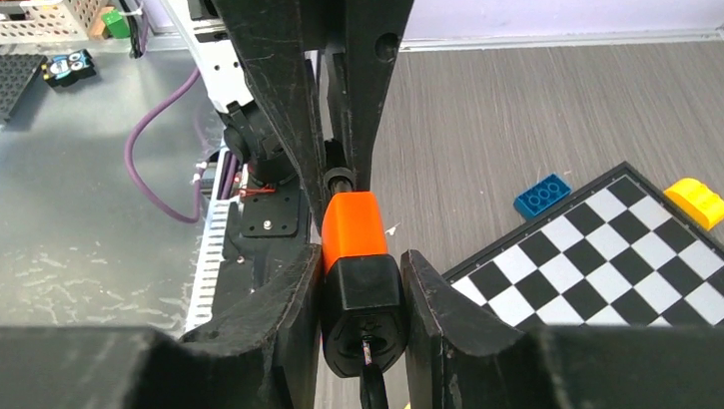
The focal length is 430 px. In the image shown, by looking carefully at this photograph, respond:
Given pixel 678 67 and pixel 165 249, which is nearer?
pixel 165 249

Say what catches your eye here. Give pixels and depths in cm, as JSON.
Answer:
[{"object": "key", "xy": [370, 365], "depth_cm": 11.2}]

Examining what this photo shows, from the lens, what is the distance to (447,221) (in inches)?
20.85

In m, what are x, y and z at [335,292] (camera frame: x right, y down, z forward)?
(-0.007, 0.023, 0.111)

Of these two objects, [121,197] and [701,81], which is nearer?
[121,197]

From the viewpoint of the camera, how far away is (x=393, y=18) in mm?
121

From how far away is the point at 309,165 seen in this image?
0.490ft

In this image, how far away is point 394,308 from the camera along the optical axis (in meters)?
0.108

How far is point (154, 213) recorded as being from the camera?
1.821 ft

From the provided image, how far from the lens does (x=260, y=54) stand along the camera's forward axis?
0.393 ft

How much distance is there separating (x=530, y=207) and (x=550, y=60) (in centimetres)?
28.8

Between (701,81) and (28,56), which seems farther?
(28,56)

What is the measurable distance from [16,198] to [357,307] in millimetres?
659

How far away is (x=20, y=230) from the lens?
0.553m

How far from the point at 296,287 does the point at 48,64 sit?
790mm

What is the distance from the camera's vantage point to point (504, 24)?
0.745m

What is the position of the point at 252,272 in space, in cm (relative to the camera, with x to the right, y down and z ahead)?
(-12.8, 8.0, 50.7)

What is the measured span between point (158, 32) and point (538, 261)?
0.702 m
